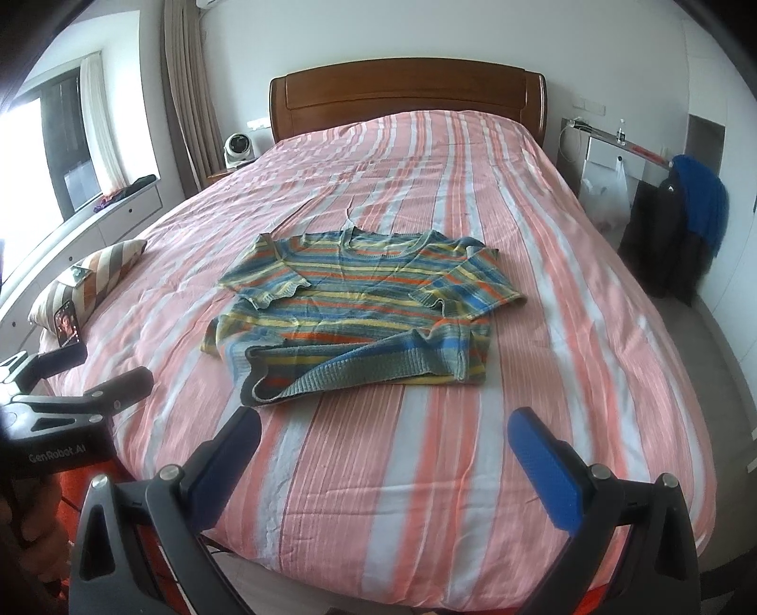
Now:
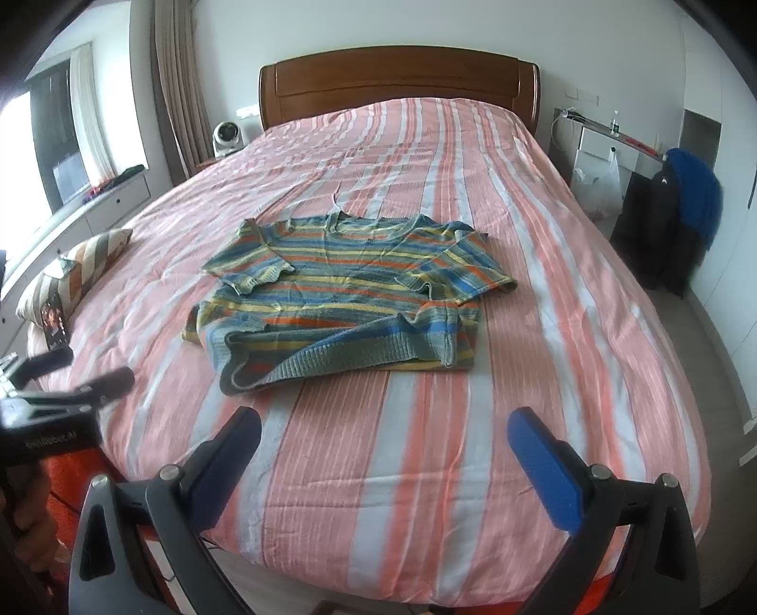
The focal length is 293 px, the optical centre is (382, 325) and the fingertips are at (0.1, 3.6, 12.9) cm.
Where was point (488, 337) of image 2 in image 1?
[499, 352]
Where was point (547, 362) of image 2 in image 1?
[555, 376]
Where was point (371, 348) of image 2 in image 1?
[386, 364]
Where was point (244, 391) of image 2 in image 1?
[265, 403]
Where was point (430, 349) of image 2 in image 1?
[443, 365]
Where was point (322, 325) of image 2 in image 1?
[340, 340]
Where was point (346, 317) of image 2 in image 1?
[362, 333]
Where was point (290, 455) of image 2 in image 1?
[309, 465]
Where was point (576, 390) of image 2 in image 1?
[583, 402]
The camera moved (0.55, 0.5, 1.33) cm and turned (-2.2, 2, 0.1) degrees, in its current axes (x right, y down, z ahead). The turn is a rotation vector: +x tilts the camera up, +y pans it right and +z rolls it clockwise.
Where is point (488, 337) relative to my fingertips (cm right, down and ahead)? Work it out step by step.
In image 1: (499, 352)
Lens distortion: small
Corrected for the turn = (499, 352) rotated by (2.2, -2, -0.1) degrees = (487, 340)
Disparity in y = 340 - 337 = 3 px, too small to triangulate
Depth: about 33.1 cm
Right of the camera: about 12.6 cm
Down from the camera: about 1.3 cm
From the fingertips = (right, down, depth) - fingertips = (12.6, 1.3, 33.1) - (0.1, 3.6, 12.9) = (12.5, -2.3, 20.2) cm
Between the fingers? no
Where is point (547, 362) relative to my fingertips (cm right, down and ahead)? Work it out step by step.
In image 1: (555, 376)
Lens distortion: too large to triangulate
Depth: about 30.3 cm
Right of the camera: about 19.3 cm
Down from the camera: about 4.3 cm
From the fingertips = (right, down, depth) - fingertips = (19.3, 4.3, 30.3) - (0.1, 3.6, 12.9) = (19.2, 0.7, 17.4) cm
Between the fingers? no
